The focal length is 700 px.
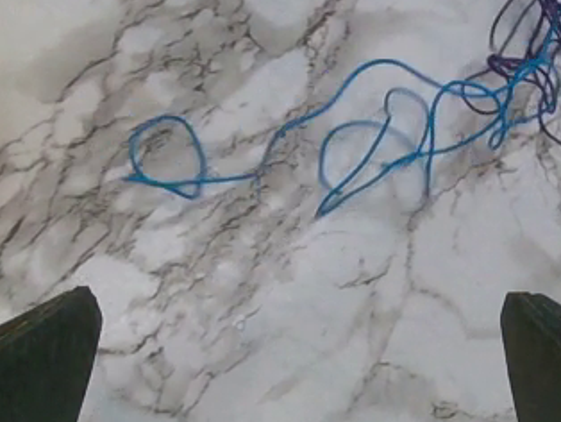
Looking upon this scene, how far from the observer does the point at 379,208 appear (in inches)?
13.42

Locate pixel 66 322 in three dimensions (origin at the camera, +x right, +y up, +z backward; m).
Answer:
(-0.041, -0.021, -0.136)

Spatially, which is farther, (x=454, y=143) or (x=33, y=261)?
(x=454, y=143)

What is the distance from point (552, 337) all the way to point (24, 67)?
0.860 ft

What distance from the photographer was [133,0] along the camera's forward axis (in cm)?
33.8

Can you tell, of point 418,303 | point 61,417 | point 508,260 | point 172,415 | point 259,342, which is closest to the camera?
point 61,417

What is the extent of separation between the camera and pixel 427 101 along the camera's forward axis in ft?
1.225

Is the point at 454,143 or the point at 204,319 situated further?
the point at 454,143

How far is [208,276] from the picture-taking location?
30.3 centimetres

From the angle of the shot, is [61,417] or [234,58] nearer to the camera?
[61,417]

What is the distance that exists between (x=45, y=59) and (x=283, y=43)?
11.4 cm

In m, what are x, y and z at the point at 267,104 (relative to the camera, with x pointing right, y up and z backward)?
(-0.006, 0.051, -0.342)

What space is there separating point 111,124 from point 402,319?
0.520 ft

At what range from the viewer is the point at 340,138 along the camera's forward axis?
1.141ft

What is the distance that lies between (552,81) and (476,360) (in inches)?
7.20

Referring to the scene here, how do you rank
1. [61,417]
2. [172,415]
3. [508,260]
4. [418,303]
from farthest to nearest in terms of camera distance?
[508,260] > [418,303] > [172,415] > [61,417]

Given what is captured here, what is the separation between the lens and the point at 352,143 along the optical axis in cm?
34.9

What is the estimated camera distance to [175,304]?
0.295 metres

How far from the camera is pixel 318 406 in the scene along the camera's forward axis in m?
0.297

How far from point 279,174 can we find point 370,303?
0.241ft

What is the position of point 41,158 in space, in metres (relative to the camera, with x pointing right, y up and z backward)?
(-0.099, 0.022, -0.299)

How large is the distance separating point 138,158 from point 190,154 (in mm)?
23

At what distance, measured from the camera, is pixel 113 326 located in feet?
0.931
